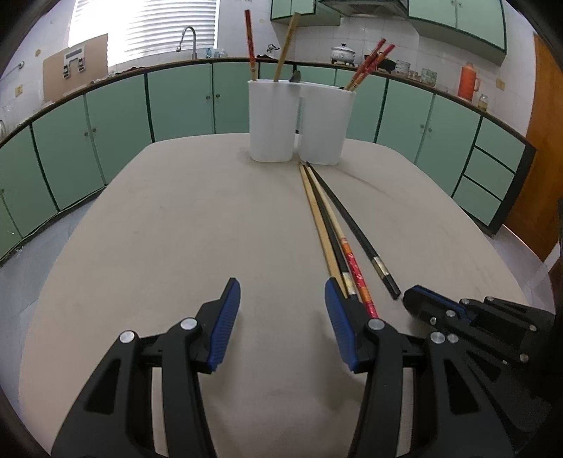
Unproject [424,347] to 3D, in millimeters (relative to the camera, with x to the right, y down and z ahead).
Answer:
(56, 46, 63)

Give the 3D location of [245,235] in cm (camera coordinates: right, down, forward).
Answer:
(-3.3, 0.4, 19.1)

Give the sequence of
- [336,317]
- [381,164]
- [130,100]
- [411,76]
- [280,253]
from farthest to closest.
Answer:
[411,76]
[130,100]
[381,164]
[280,253]
[336,317]

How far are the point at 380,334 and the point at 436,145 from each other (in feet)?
5.34

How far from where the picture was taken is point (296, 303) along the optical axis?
0.468ft

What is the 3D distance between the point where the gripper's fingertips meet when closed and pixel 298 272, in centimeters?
3.5

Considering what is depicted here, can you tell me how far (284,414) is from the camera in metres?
0.09

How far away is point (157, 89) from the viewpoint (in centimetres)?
102.2

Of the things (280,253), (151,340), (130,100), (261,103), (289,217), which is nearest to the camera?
(151,340)

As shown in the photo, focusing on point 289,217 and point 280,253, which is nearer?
point 280,253

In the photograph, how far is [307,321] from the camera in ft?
0.43

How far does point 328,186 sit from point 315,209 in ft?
0.17

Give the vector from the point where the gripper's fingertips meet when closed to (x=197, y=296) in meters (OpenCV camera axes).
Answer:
(-0.060, 0.011, 0.010)

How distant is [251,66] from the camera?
0.21m

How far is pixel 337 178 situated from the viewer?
0.29m

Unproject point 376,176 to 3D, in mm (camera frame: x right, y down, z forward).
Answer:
(145, -85, 308)

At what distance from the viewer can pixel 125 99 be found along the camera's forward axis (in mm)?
909

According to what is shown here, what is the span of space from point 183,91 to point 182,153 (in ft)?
4.16

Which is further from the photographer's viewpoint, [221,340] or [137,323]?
[137,323]

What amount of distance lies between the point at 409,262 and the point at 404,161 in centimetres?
29.8

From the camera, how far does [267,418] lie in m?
0.08

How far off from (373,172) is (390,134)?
140.9cm

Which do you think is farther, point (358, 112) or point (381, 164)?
point (358, 112)

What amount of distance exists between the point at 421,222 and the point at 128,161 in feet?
5.33

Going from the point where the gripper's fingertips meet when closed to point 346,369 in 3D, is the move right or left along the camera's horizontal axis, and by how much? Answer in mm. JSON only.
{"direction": "right", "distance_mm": 39}

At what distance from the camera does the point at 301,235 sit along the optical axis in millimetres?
195

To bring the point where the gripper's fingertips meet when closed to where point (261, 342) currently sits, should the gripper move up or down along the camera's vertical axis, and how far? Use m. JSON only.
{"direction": "down", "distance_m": 0.033}
